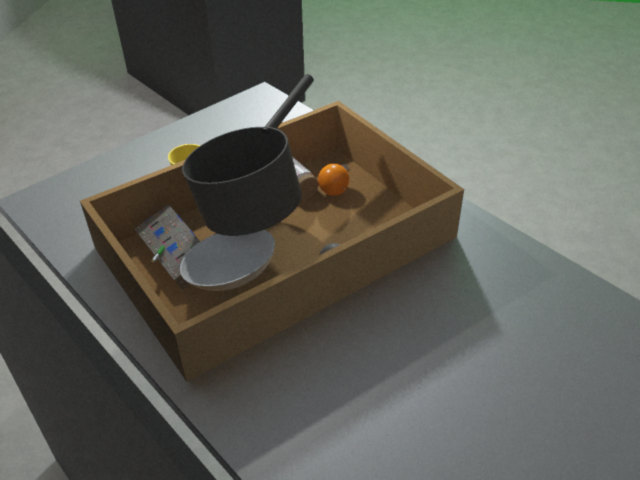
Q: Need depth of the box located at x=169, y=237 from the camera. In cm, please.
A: 132 centimetres.
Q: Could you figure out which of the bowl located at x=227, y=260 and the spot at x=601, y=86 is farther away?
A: The spot at x=601, y=86 lies farther out.
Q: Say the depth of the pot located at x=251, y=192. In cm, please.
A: It's about 120 centimetres away.
